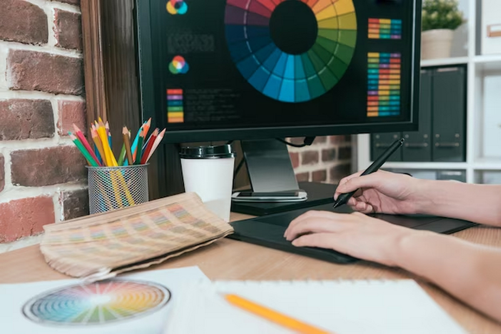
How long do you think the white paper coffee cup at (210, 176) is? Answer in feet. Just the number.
0.4
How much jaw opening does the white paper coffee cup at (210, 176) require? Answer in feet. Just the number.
0.3
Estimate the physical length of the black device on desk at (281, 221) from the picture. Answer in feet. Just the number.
1.3
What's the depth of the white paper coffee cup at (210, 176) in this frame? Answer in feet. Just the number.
3.8
